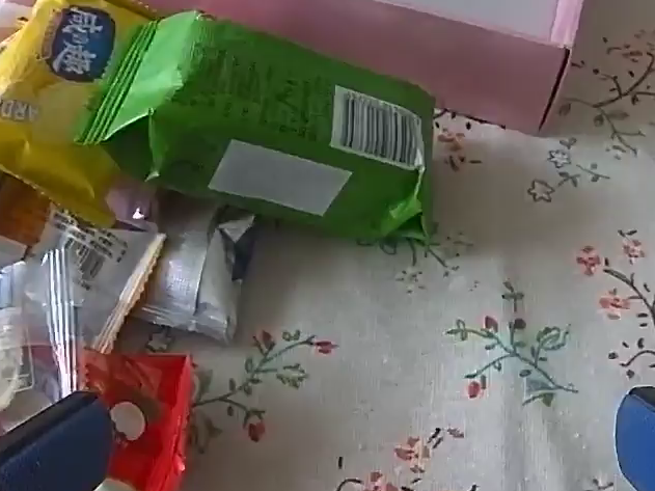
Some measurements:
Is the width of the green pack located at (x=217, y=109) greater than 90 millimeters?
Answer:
No.
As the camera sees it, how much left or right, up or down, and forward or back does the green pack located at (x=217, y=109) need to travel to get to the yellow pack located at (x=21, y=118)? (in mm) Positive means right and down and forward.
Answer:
[-60, +1, +4]
